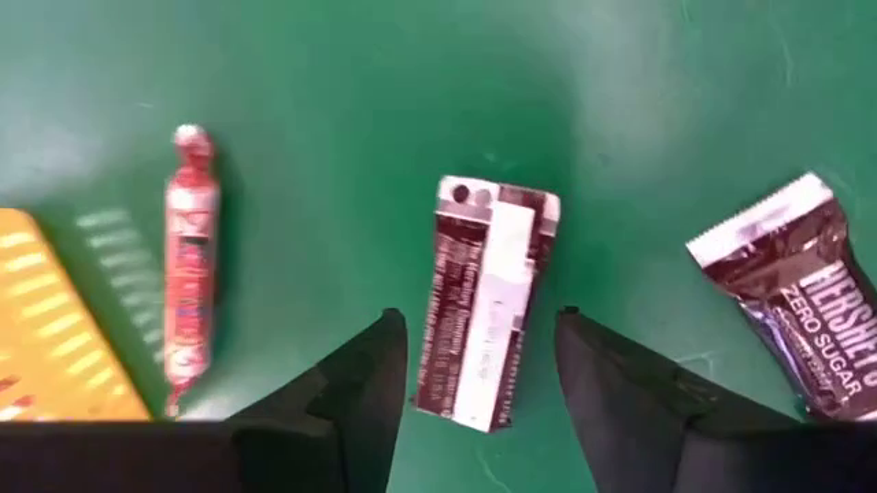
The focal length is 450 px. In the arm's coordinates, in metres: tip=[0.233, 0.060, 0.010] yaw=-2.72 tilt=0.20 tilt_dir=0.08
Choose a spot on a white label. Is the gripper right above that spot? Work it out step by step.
White label: at (489, 260)
Going straight down, the gripper lands at: (486, 316)
Error right in the image ≈ 0.000 m
Error up in the image ≈ 0.015 m
Image right, in the arm's axes = (cos(yaw), sin(yaw)) = (cos(-2.72), sin(-2.72)) = (-0.912, -0.409)
Image up, in the arm's axes = (-sin(yaw), cos(yaw)) = (0.409, -0.912)
Move = error right × image right + error up × image up = 0.000 × (-0.912, -0.409) + 0.015 × (0.409, -0.912) = (0.006, -0.014) m
New position = tip + move = (0.233, 0.060) + (0.006, -0.014) = (0.239, 0.046) m
Length of the move = √(0.006² + (-0.014)²) = 0.015 m
Lined up (within 0.02 m)? 0.015 < 0.02, so yes
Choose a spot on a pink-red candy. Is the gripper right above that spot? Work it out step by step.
Pink-red candy: at (192, 286)
Going straight down, the gripper lands at: (486, 316)
Error right in the image ≈ -0.086 m
Error up in the image ≈ 0.004 m
Image right, in the arm's axes = (cos(yaw), sin(yaw)) = (cos(-2.72), sin(-2.72)) = (-0.912, -0.409)
Image up, in the arm's axes = (-sin(yaw), cos(yaw)) = (0.409, -0.912)
Move = error right × image right + error up × image up = -0.086 × (-0.912, -0.409) + 0.004 × (0.409, -0.912) = (0.080, 0.032) m
New position = tip + move = (0.233, 0.060) + (0.080, 0.032) = (0.313, 0.092) m
Length of the move = √(0.080² + 0.032²) = 0.086 m
Lined up (within 0.02 m)? 0.086 ≥ 0.02, so no
